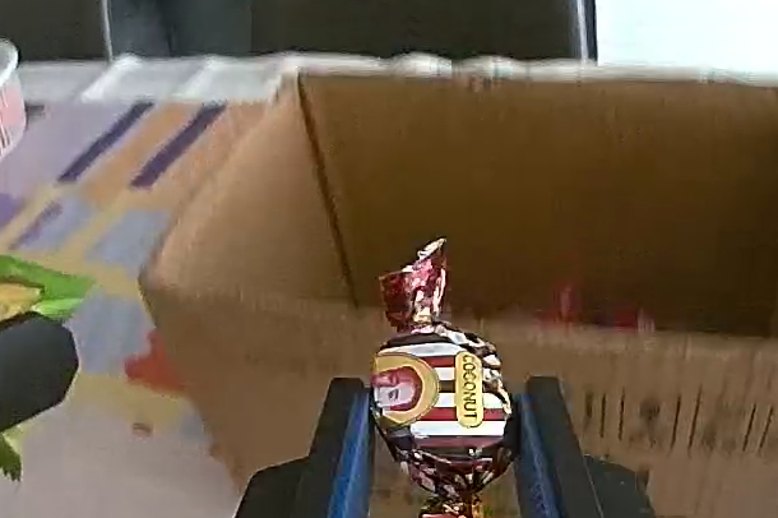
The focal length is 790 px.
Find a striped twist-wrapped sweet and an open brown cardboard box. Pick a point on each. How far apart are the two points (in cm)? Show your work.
Striped twist-wrapped sweet: at (443, 403), depth ≈ 10.7 cm
Open brown cardboard box: at (698, 433), depth ≈ 21.0 cm
Difference across the image ≈ 8.3 cm
Depth difference = 21.0 − 10.7 = 10.3 cm
Straight-line distance = √(difference across the image² + depth difference²) = √(8.3² + 10.3²) = 13.2 cm
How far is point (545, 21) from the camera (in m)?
0.76
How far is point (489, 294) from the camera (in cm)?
40.0
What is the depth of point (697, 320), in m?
0.37
